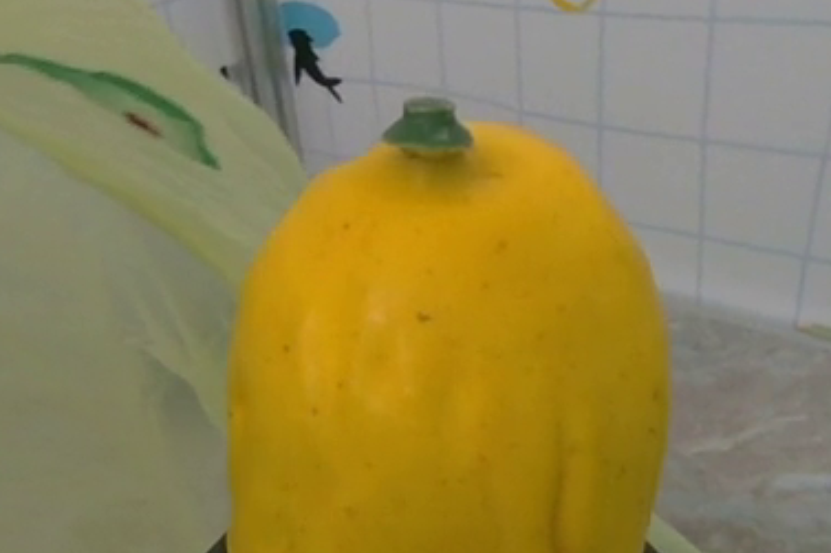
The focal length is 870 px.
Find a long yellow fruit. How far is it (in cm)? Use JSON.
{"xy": [448, 443], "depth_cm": 6.3}
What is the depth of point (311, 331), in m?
0.07
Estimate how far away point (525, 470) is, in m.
0.06
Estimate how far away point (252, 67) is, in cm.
79.7
